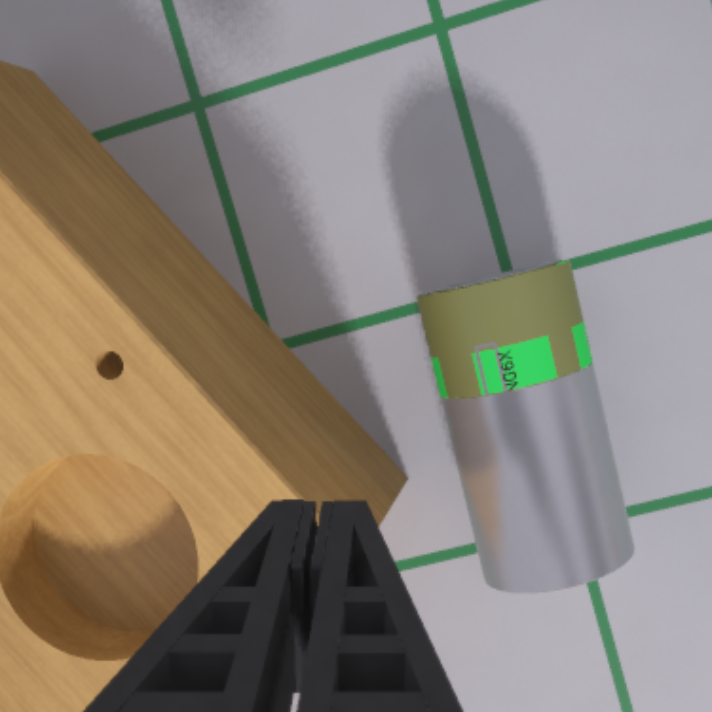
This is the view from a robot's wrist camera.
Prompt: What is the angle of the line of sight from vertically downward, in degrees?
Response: 14

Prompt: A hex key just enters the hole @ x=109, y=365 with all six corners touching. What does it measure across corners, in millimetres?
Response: 4

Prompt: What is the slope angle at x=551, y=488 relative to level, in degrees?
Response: 11

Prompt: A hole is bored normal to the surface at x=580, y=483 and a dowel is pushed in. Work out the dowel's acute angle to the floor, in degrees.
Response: 58

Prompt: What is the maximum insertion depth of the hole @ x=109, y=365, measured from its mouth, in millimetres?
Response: 7

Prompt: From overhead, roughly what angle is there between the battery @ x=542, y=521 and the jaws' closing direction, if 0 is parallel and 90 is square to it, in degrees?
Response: 75

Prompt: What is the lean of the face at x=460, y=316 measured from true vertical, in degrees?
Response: 66

